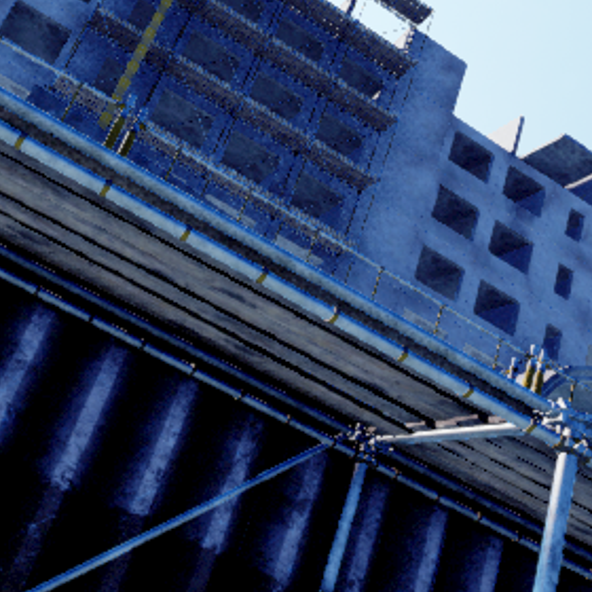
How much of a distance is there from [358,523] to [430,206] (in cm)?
3626

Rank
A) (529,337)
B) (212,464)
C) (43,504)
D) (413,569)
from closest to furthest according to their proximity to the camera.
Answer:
(43,504) < (212,464) < (413,569) < (529,337)

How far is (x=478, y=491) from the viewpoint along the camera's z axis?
17.2 ft

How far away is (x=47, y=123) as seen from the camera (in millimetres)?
2388

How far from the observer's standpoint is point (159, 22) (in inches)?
1212

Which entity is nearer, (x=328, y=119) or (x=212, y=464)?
(x=212, y=464)

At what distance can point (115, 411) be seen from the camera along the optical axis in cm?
397

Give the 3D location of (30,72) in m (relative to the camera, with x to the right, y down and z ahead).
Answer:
(-12.08, -10.21, 29.36)

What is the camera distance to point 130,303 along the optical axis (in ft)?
12.7

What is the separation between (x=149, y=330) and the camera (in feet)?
13.1

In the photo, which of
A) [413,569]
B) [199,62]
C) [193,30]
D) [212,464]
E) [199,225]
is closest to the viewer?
[199,225]

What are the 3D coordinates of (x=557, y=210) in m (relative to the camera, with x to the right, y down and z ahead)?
(14.90, -5.02, 44.70)

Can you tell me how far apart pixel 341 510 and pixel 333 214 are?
112ft

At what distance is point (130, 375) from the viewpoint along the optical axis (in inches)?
160

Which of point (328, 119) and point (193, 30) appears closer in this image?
point (193, 30)

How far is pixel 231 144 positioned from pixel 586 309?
905 inches

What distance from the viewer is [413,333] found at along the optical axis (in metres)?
3.02

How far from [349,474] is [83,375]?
6.44ft

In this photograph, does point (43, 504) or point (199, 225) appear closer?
point (199, 225)

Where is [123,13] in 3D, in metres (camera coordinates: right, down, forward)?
(-8.55, -13.89, 32.70)

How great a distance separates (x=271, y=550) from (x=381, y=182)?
1386 inches

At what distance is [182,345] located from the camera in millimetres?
4061

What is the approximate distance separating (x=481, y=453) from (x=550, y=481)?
41 centimetres
